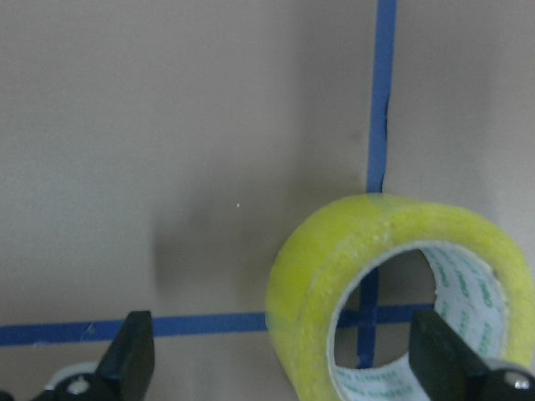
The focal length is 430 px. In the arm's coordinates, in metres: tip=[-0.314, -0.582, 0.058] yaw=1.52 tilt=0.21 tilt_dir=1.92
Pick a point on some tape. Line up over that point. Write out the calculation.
Tape: pixel (316, 274)
Spot straight below the gripper: (255, 284)
Gap right in the image ≈ 0.015 m
Gap up in the image ≈ 0.016 m
Image right, in the arm's axes = (cos(yaw), sin(yaw)) = (cos(1.52), sin(1.52)) = (0.051, 0.999)
Image up, in the arm's axes = (-sin(yaw), cos(yaw)) = (-0.999, 0.051)
Move = gap right × image right + gap up × image up = 0.015 × (0.051, 0.999) + 0.016 × (-0.999, 0.051) = (-0.015, 0.016) m
New position = tip + move = (-0.314, -0.582) + (-0.015, 0.016) = (-0.329, -0.566) m
Length of the move = √((-0.015)² + 0.016²) = 0.022 m
Lined up before the move (within 0.02 m)? 0.022 ≥ 0.02, so no
